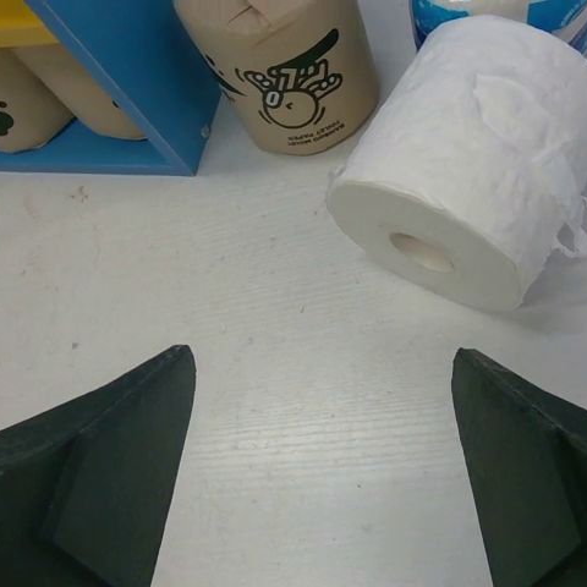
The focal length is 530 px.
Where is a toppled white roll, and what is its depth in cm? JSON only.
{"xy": [479, 171], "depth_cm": 21.9}
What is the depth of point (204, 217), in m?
0.379
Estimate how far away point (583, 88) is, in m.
0.234
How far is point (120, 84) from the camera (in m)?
0.310
